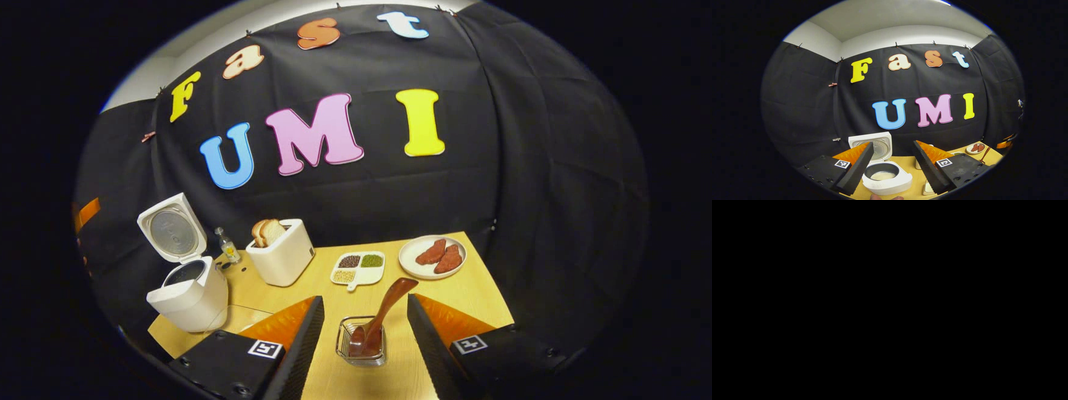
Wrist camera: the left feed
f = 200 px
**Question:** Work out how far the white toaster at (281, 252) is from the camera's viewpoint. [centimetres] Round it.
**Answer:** 52cm

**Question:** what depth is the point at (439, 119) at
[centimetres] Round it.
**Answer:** 64cm

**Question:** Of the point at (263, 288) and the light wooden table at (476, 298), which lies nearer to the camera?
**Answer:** the light wooden table at (476, 298)

